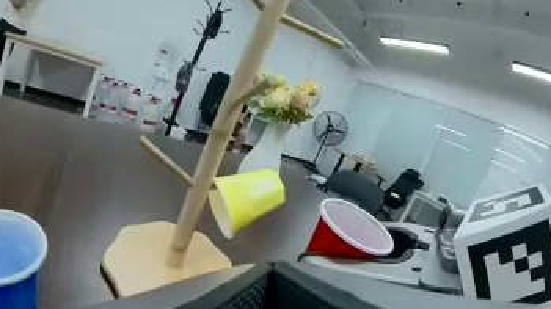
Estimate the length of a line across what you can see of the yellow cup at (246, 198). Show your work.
Physical span ≈ 5.2 cm
Edge pixels: (231, 175), (258, 216)
Span in pixels = sqrt((258 - 231)^2 + (216 - 175)^2) = 49 px
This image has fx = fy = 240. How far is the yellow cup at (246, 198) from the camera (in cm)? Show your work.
Depth = focal length * physical span / span in pixels = 240 * 5.2 / 49 = 25.5 cm
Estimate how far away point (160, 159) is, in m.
0.213
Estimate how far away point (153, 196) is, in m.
0.384
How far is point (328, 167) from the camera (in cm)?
502.8
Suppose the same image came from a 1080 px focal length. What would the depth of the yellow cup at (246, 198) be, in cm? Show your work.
Depth = focal length * physical span / span in pixels = 1080 * 5.2 / 49 = 114.6 cm
